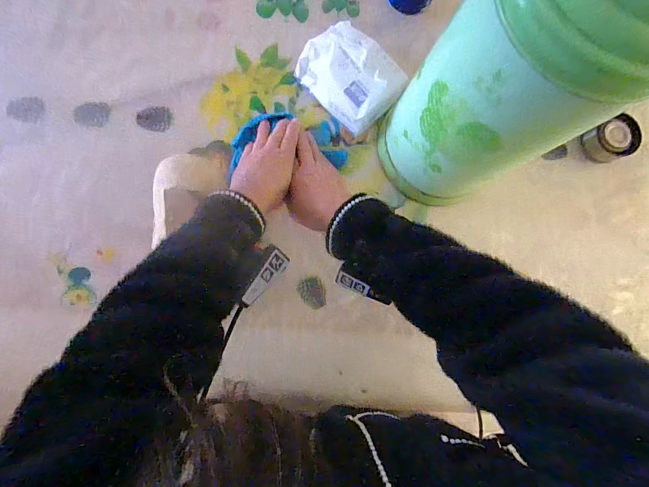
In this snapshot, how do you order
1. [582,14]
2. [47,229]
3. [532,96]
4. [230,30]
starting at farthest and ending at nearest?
[230,30], [47,229], [532,96], [582,14]

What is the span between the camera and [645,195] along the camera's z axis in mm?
525

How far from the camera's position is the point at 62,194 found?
43.4 cm

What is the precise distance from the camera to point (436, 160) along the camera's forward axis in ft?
1.201

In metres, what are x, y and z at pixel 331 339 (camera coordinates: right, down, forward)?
(0.010, 0.132, 0.452)

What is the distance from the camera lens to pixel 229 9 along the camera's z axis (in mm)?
485

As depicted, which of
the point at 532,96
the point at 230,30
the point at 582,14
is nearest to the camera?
the point at 582,14

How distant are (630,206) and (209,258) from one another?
25.14 inches

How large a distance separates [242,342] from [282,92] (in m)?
0.356

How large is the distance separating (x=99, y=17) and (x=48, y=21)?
0.064 m

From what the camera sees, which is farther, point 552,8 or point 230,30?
point 230,30

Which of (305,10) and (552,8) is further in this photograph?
(305,10)

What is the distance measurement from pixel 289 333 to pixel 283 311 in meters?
0.030

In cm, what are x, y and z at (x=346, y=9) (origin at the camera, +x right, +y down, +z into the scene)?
(3.4, -36.1, 50.8)

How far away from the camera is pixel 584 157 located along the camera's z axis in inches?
19.96

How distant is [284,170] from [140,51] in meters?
0.286

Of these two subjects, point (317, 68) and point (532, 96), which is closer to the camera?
point (532, 96)

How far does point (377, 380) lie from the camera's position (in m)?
0.440

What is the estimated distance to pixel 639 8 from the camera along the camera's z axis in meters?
0.174

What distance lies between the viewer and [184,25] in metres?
0.478

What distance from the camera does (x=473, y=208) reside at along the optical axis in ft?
1.614

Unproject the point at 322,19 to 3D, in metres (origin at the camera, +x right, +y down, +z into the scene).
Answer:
(-0.004, -0.342, 0.501)

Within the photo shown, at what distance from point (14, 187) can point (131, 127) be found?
16.6 centimetres
